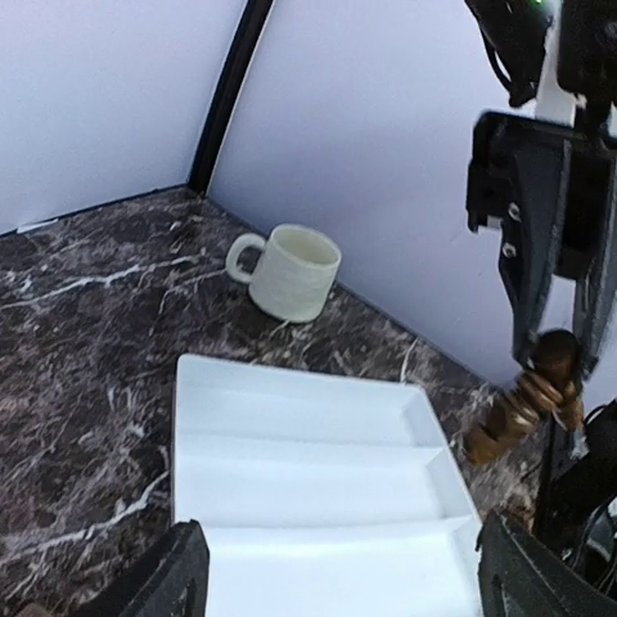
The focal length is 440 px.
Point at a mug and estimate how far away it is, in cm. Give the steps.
Position in the image: (291, 279)
Edges: (230, 247), (329, 287)
Span in pixels = √((329 - 230)² + (287 - 247)²) = 107 px
Physical span ≈ 13.0 cm
Distance = focal length × physical span / span in pixels = 440 × 13.0 / 107 = 53.5 cm
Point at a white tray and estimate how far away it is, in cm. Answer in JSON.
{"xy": [320, 482], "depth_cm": 37.1}
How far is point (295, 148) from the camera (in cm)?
69.9
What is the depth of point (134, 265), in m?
0.509
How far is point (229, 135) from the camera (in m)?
0.748
